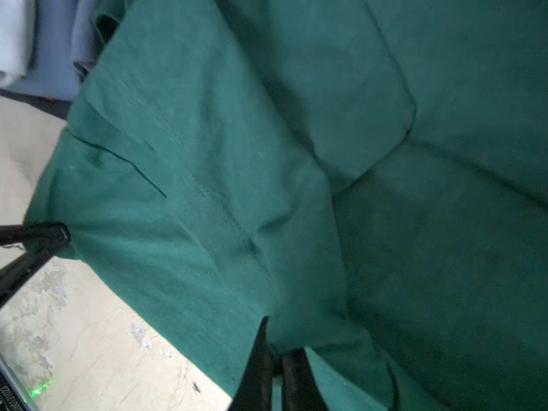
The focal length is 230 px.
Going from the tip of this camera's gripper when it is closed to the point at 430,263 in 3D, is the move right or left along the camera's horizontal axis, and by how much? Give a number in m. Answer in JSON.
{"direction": "right", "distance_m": 0.073}

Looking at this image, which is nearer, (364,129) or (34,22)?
(364,129)

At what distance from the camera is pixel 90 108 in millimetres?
134

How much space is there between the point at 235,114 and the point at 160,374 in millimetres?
197

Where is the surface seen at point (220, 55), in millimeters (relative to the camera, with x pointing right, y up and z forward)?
(-24, 62, 102)

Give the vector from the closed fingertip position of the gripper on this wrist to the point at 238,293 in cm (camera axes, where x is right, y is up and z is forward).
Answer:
(-2.1, 0.2, 3.9)

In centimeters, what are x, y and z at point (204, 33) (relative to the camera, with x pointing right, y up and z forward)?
(-3.1, 7.1, 10.2)

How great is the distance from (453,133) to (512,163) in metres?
0.024

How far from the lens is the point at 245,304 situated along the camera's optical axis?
136mm

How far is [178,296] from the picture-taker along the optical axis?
156 millimetres

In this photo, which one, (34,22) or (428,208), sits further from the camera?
(34,22)

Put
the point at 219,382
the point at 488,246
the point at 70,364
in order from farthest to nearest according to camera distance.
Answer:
the point at 70,364
the point at 219,382
the point at 488,246

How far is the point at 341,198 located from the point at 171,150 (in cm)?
9.2

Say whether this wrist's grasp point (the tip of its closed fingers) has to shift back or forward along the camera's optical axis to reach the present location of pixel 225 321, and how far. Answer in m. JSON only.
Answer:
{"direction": "forward", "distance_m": 0.049}

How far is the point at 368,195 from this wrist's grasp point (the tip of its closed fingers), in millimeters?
74

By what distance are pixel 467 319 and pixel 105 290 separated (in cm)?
25.8

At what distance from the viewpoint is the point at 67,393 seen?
0.238 meters

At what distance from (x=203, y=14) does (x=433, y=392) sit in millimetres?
193

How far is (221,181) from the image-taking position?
0.113 m

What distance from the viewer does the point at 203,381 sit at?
0.549 feet

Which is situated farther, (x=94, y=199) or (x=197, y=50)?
(x=94, y=199)

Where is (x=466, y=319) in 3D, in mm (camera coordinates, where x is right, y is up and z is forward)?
(86, -48, 102)

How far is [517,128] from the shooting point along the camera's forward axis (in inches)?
3.50

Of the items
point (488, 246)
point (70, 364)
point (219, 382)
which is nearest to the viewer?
point (488, 246)

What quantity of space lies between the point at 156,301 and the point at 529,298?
20.1 cm

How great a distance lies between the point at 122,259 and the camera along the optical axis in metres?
0.170

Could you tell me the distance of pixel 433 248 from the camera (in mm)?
105
